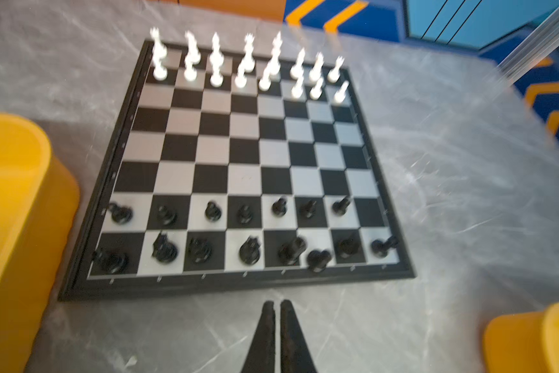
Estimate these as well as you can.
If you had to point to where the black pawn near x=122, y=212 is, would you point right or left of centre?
Left.
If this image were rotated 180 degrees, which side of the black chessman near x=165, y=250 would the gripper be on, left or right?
Left.
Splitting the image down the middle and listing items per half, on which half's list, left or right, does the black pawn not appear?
Right.
